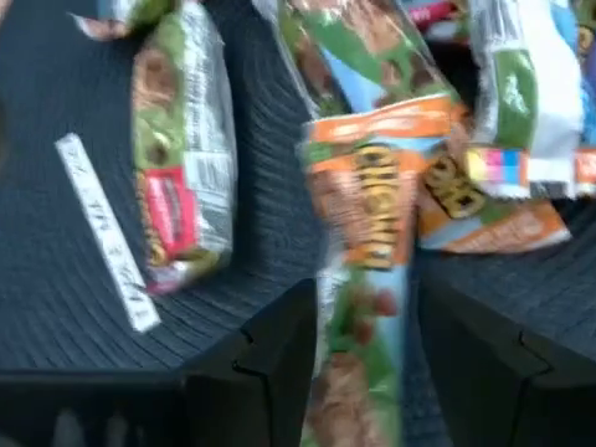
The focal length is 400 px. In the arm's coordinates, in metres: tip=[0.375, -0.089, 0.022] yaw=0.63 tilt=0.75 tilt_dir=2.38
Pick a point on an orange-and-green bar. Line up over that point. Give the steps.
Orange-and-green bar: at (361, 236)
Going straight down, the gripper lands at: (371, 298)
Offset right in the image ≈ -0.002 m
Offset up in the image ≈ 0.015 m
Image right, in the arm's axes = (cos(yaw), sin(yaw)) = (cos(0.63), sin(0.63)) = (0.808, 0.589)
Image up, in the arm's axes = (-sin(yaw), cos(yaw)) = (-0.589, 0.808)
Move = offset right * image right + offset up * image up = -0.002 * (0.808, 0.589) + 0.015 * (-0.589, 0.808) = (-0.010, 0.011) m
Target = tip + move = (0.375, -0.089) + (-0.010, 0.011) = (0.365, -0.078) m
Length of the move = sqrt((-0.010)^2 + 0.011^2) = 0.015 m
Already lined up (within 0.02 m)? 0.015 < 0.02, so yes
